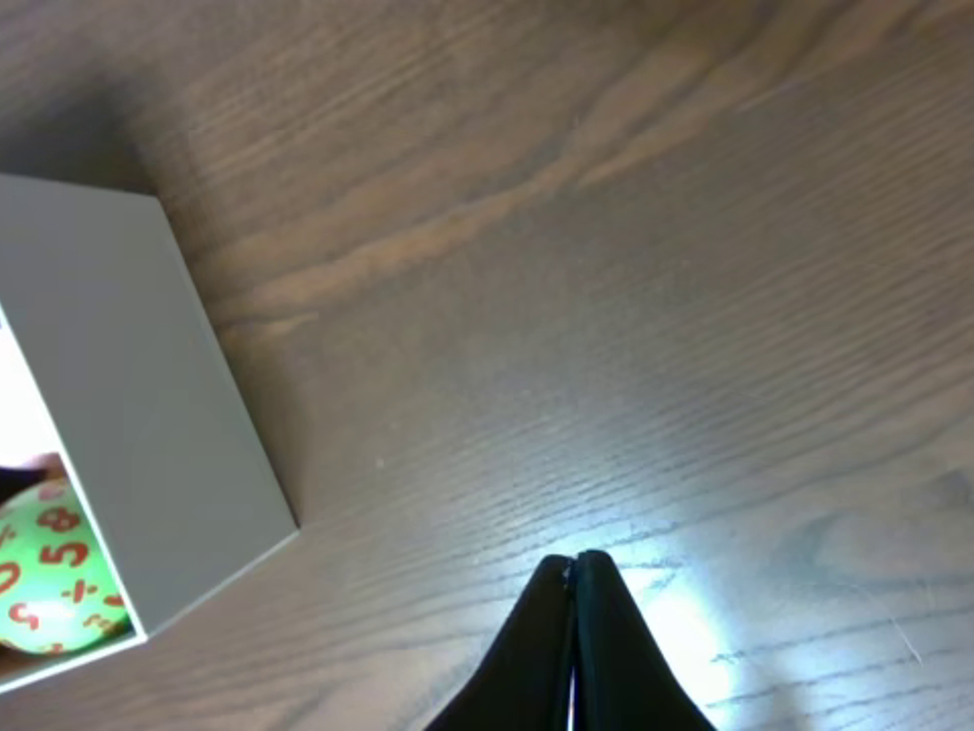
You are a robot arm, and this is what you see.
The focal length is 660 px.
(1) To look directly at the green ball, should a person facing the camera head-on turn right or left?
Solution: right
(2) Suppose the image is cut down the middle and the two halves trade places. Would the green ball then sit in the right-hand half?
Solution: yes
